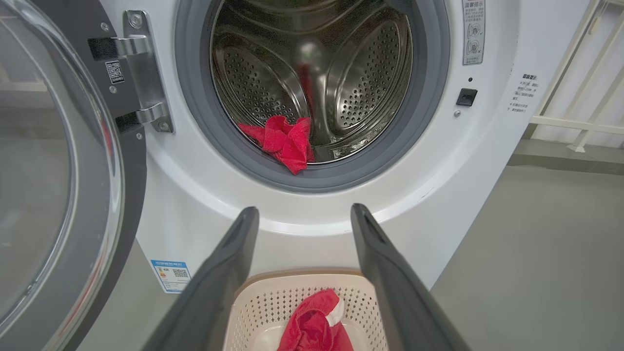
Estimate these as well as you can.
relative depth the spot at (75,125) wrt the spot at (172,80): -10cm
